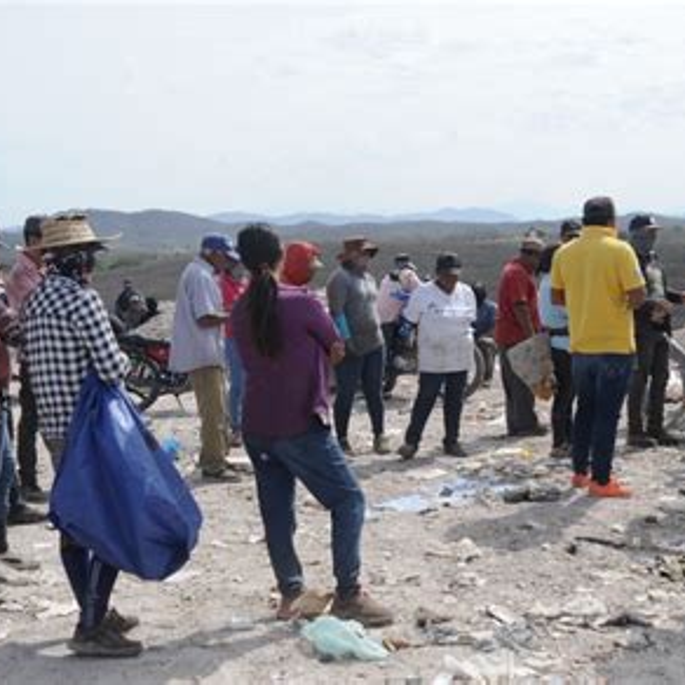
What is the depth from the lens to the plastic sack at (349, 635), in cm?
496.9
